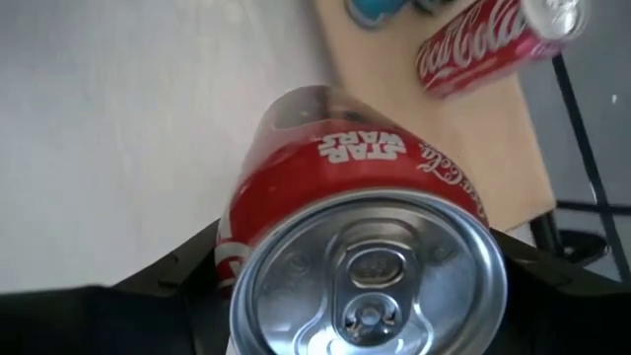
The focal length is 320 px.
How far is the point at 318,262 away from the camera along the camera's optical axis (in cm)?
6.7

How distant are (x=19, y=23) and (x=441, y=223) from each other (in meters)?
0.38

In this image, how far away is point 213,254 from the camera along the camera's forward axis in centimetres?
7.5

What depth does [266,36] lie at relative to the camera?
325 mm

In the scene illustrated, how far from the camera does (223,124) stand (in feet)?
1.02

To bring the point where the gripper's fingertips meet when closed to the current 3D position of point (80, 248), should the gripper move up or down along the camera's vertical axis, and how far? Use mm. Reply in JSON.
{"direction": "down", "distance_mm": 44}

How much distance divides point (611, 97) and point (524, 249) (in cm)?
189.2

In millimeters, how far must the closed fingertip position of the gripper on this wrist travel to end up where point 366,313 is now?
42

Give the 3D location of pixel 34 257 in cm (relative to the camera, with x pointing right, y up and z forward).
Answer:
(-23.9, -6.9, 27.0)

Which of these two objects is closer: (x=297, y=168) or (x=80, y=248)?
(x=297, y=168)

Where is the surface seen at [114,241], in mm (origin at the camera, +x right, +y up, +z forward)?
(-179, -57, 285)

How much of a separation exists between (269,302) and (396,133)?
46 mm

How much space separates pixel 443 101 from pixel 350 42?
0.354 ft

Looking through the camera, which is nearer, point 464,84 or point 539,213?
point 464,84

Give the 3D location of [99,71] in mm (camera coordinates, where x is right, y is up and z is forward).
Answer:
(-195, 96, 288)

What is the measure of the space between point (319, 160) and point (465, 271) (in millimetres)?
40

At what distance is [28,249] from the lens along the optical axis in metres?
0.27

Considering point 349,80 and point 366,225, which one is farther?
point 349,80

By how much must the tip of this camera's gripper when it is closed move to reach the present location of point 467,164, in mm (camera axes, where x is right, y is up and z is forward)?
(143, 32, 209)

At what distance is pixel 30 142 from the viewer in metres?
0.27

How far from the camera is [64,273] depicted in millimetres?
274

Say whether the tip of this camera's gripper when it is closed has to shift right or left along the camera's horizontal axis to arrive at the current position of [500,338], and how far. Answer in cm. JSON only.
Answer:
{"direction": "right", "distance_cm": 3.4}

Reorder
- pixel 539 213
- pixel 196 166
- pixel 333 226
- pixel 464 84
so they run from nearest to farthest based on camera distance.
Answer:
pixel 333 226
pixel 464 84
pixel 196 166
pixel 539 213

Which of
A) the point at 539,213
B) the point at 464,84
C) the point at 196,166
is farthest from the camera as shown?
the point at 539,213

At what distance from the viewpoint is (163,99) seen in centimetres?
29.9

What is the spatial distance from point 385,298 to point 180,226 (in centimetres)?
27.0

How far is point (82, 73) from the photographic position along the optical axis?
0.934 feet
